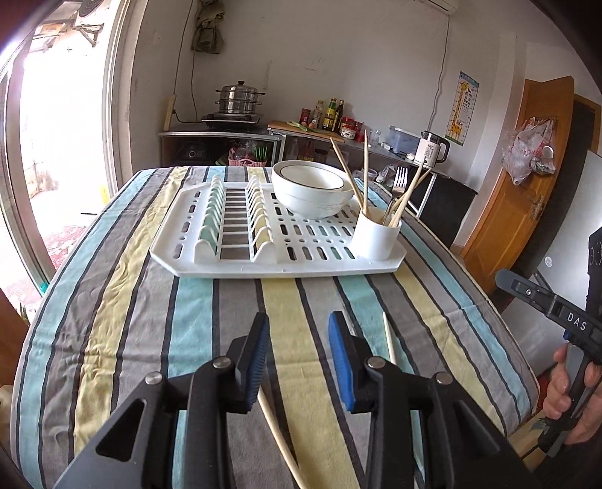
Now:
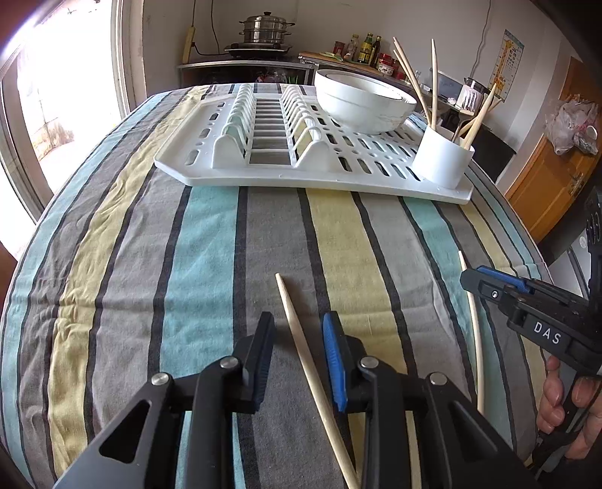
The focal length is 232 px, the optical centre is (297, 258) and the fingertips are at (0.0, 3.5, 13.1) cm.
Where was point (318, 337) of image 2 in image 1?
[267, 381]
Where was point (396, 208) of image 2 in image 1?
[330, 286]
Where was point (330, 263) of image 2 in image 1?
[275, 332]
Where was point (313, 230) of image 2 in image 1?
[265, 310]
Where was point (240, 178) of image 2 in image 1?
[214, 273]
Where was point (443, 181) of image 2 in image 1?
[374, 255]
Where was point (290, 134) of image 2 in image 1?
[251, 229]
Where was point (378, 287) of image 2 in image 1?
[309, 346]
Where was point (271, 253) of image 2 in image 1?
[236, 327]
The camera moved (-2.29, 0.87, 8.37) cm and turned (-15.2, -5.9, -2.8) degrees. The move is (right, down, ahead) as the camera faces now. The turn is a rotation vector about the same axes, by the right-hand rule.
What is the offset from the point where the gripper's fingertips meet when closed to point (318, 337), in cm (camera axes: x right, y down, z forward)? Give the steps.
In image 1: (267, 381)
Lens distortion: too large to triangulate
Depth ≈ 12.7 cm
Right of the camera ≈ 1.2 cm
Down from the camera ≈ 4.5 cm
Offset = (right, down, depth) − fingertips = (1.2, 4.5, 12.7) − (0.0, 3.5, 13.1) = (1.2, 1.0, -0.4) cm
Between the fingers? yes
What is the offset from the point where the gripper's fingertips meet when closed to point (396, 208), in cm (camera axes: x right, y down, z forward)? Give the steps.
In image 1: (330, 286)
Lens distortion: too large to triangulate
Depth ≈ 20.4 cm
Right of the camera ≈ 9.4 cm
Down from the camera ≈ -4.8 cm
Offset = (right, down, depth) − fingertips = (9.4, -4.8, 20.4) − (0.0, 3.5, 13.1) = (9.4, -8.3, 7.3) cm
Between the fingers? no
